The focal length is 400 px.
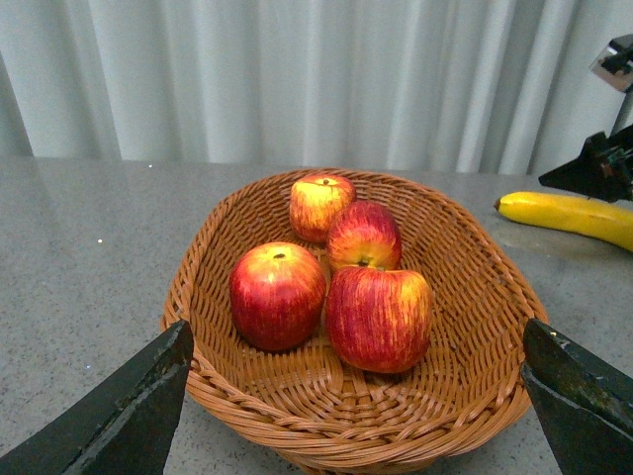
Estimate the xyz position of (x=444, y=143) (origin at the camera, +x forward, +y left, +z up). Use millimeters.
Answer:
(670, -218, 170)

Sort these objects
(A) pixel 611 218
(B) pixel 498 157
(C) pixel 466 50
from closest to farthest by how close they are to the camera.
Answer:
(A) pixel 611 218 → (C) pixel 466 50 → (B) pixel 498 157

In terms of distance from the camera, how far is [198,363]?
197 mm

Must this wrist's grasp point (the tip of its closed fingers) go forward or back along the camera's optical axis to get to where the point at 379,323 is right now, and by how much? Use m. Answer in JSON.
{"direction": "forward", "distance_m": 0.133}

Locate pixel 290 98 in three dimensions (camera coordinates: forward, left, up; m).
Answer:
(0.637, 0.042, 0.234)

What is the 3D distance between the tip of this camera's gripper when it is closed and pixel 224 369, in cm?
15.7

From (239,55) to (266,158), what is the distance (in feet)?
0.567

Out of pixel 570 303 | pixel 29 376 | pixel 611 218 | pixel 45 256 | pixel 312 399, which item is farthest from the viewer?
pixel 611 218

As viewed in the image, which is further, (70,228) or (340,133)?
(340,133)

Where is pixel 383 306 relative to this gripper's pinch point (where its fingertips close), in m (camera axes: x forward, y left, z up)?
(0.133, -0.031, -0.016)

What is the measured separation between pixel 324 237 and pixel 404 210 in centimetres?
9.6

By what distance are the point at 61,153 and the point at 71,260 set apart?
380mm

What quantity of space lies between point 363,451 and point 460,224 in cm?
24.9

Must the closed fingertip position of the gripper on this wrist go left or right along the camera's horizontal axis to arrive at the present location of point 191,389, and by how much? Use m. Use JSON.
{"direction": "left", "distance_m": 0.067}

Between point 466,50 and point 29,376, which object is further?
point 466,50

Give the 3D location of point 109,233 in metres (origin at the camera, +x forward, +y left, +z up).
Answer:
(0.450, 0.237, 0.012)

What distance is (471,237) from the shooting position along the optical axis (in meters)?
0.333

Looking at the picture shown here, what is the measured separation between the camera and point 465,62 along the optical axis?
1.977 feet

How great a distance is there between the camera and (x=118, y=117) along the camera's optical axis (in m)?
0.626

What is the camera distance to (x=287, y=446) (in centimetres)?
15.7

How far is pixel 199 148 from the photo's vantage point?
685 millimetres

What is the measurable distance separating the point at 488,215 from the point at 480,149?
18.8cm

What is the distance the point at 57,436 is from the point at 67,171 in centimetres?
68.0

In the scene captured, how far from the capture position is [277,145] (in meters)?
0.688

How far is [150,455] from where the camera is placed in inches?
3.11

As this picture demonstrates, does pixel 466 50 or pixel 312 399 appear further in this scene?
pixel 466 50

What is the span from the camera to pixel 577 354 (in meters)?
0.082
